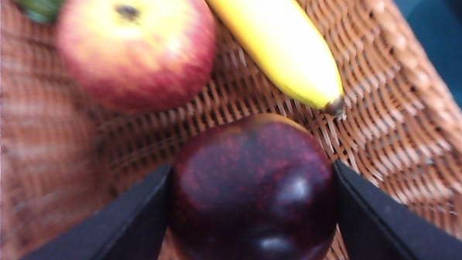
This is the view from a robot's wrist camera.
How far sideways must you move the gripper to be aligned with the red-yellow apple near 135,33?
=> Left: 49 millimetres.
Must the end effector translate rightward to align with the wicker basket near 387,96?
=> Yes.
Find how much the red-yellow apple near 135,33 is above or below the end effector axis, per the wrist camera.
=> Up: 41 millimetres.
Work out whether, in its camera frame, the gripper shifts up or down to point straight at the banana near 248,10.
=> Up.
